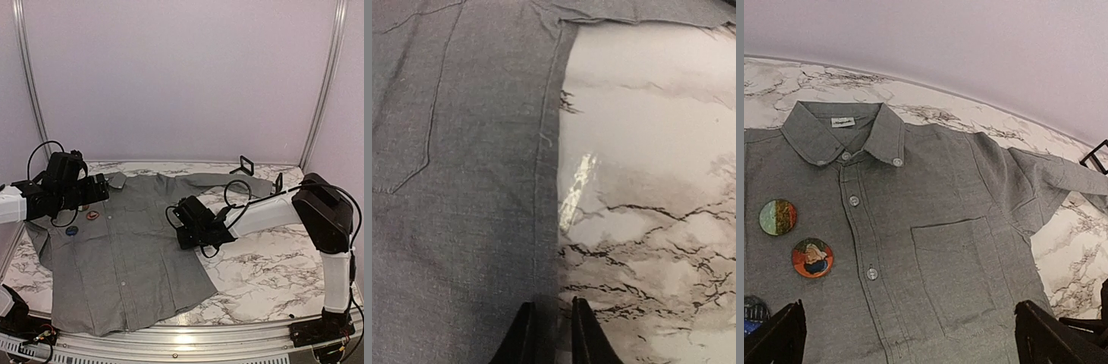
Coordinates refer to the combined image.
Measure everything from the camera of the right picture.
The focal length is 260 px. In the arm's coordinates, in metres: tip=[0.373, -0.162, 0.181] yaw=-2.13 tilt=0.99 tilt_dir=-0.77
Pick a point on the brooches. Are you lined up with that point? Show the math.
Brooches: pixel (812, 257)
Spot straight below the gripper: (860, 320)
Error right in the picture ~ -0.054 m
Error up in the picture ~ 0.062 m
Picture right, in the arm's axes = (cos(yaw), sin(yaw)) = (cos(-2.13), sin(-2.13)) = (-0.531, -0.848)
Picture up, in the arm's axes = (-sin(yaw), cos(yaw)) = (0.848, -0.531)
Move = error right * picture right + error up * picture up = -0.054 * (-0.531, -0.848) + 0.062 * (0.848, -0.531) = (0.081, 0.013) m
Goal = tip + move = (0.373, -0.162) + (0.081, 0.013) = (0.454, -0.149) m
Length of the move = sqrt(0.081**2 + 0.013**2) = 0.082 m
Lined up (within 0.02 m)? 0.082 >= 0.02, so no
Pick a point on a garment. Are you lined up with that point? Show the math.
Garment: pixel (948, 266)
Spot straight below the gripper: (860, 320)
Error right in the picture ~ 0.101 m
Error up in the picture ~ 0.065 m
Picture right, in the arm's axes = (cos(yaw), sin(yaw)) = (cos(-2.13), sin(-2.13)) = (-0.531, -0.848)
Picture up, in the arm's axes = (-sin(yaw), cos(yaw)) = (0.848, -0.531)
Move = error right * picture right + error up * picture up = 0.101 * (-0.531, -0.848) + 0.065 * (0.848, -0.531) = (0.001, -0.120) m
Goal = tip + move = (0.373, -0.162) + (0.001, -0.120) = (0.374, -0.282) m
Length of the move = sqrt(0.001**2 + (-0.120)**2) = 0.120 m
Lined up (within 0.02 m)? 0.120 >= 0.02, so no
